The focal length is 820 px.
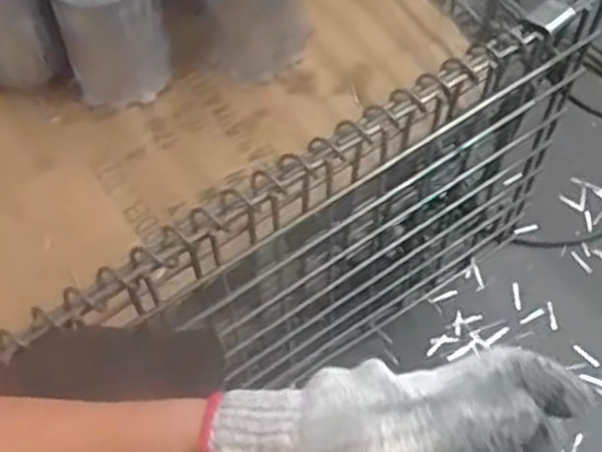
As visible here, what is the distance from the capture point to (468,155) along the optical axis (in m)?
0.721

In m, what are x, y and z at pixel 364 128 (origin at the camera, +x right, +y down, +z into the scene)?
(0.046, -0.069, 0.587)

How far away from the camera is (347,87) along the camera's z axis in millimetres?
743

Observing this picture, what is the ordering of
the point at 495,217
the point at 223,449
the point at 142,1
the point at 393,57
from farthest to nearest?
the point at 495,217, the point at 393,57, the point at 142,1, the point at 223,449

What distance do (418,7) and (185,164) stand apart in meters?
0.279

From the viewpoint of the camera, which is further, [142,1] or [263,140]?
[263,140]

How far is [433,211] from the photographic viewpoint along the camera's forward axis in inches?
30.47

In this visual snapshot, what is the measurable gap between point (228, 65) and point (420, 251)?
26.8 centimetres

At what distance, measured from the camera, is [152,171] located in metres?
0.677

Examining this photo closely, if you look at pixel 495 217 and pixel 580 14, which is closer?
pixel 580 14

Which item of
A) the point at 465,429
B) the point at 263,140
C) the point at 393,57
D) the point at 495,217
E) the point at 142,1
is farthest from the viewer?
the point at 495,217

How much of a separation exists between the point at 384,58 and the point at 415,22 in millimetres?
44

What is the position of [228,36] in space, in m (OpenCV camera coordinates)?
(-0.063, -0.164, 0.712)

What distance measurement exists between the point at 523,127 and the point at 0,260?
1.540 ft

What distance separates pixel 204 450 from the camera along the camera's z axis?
35.6 cm

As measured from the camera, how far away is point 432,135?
646 mm

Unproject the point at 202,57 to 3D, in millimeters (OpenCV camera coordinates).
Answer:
(-89, -152, 740)

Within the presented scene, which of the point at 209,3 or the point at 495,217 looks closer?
the point at 209,3

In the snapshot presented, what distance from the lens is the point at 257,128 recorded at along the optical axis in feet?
2.338

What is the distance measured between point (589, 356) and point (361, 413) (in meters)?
0.786

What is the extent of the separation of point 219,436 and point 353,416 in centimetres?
6.1

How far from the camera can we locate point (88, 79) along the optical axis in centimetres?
72.2

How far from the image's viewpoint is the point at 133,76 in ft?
2.315
